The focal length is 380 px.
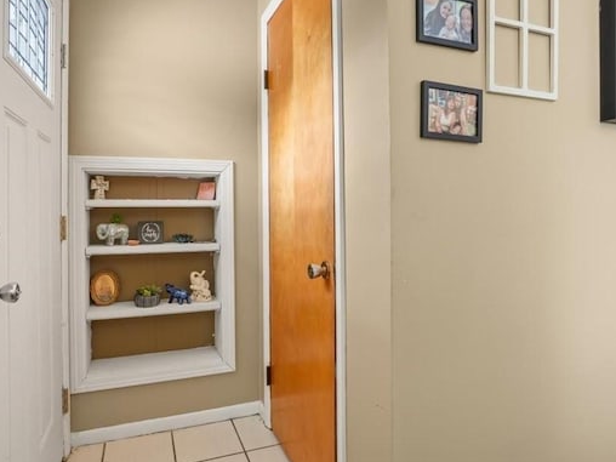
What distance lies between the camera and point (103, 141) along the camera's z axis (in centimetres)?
183

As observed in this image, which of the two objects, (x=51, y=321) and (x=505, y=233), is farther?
(x=51, y=321)

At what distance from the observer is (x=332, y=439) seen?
1.38 metres

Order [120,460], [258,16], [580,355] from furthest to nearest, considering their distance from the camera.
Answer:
[258,16]
[120,460]
[580,355]

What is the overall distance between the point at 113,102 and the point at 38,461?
1574mm

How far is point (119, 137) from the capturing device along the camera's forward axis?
186 cm

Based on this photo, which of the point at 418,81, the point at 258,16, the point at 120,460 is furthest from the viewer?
the point at 258,16

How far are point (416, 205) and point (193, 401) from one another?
1665 mm

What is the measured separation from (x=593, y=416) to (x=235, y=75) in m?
2.14

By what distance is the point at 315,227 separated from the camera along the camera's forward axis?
146 centimetres

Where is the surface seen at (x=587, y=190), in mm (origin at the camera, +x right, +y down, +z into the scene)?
(906, -132, 1293)

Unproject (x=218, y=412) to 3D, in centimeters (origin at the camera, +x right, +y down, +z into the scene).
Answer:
(-49, 100, 207)

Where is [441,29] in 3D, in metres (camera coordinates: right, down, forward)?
(0.37, -0.55, 1.05)

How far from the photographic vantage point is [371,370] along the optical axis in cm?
114

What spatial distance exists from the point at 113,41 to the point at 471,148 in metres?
1.78

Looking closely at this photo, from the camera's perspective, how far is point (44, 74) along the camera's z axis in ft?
4.84

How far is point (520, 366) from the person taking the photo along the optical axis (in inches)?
47.3

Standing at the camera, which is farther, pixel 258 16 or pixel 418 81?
pixel 258 16

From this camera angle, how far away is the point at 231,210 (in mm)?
2042

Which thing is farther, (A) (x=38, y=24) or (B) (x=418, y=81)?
(A) (x=38, y=24)

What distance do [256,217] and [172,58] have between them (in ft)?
3.16

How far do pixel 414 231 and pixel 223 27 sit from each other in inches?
66.7

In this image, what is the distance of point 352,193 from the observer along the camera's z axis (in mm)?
1202
